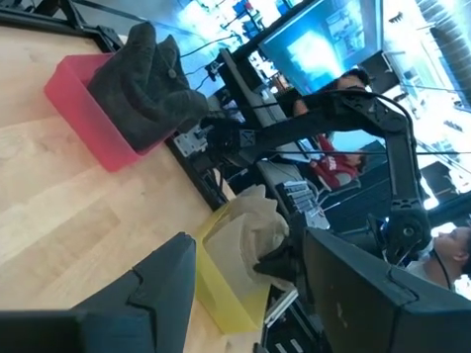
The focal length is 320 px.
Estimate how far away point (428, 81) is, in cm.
439.3
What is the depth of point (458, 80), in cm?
389.6
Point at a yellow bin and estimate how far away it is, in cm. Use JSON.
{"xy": [237, 315], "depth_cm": 54.0}
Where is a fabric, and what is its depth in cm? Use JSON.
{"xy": [151, 105], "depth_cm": 54.9}
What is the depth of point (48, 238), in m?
0.38
